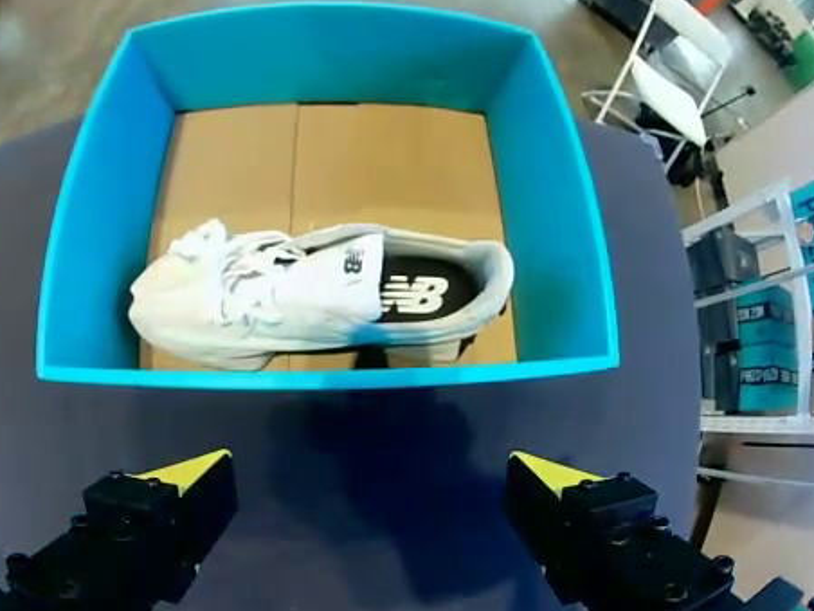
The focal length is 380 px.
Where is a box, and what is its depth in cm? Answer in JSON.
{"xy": [285, 53], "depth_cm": 28.1}
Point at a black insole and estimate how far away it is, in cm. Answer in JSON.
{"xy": [422, 291], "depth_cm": 28.8}
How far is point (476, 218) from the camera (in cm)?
35.8
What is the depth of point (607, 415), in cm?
34.8
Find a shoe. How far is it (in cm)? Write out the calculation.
Position in the image: (229, 301)
Edge pixels: (318, 350), (322, 229)
Size in the image = √((322 - 318)² + (350 - 229)²) = 121 px
Physical size ≈ 7.7 cm
Distance from the camera = focal length × physical size / size in the image = 380 × 7.7 / 121 = 24.2 cm
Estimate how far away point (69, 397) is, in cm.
29.0
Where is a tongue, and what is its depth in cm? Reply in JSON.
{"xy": [334, 278], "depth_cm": 21.7}
